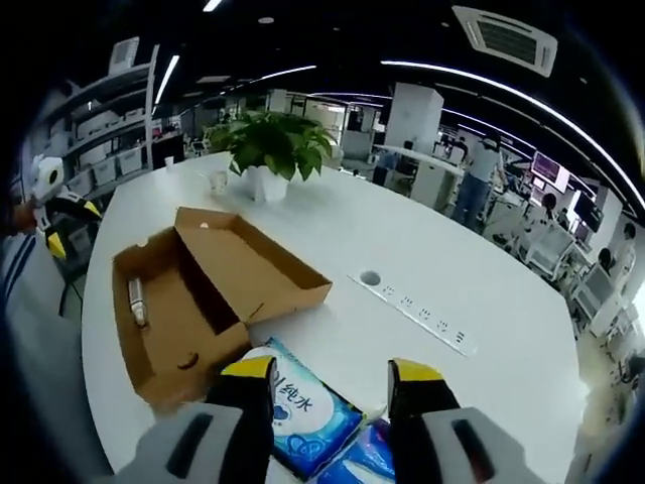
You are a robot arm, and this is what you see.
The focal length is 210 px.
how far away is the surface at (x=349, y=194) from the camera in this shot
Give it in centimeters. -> 80.6cm or so.
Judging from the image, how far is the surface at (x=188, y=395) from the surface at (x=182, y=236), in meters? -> About 0.267m, straight-line.
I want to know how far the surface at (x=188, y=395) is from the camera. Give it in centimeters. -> 16.8cm, roughly.
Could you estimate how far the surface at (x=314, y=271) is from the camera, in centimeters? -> That's 34.3cm.
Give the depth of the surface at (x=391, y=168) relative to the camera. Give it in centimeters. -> Approximately 363.6cm.
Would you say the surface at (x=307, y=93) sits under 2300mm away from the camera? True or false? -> false
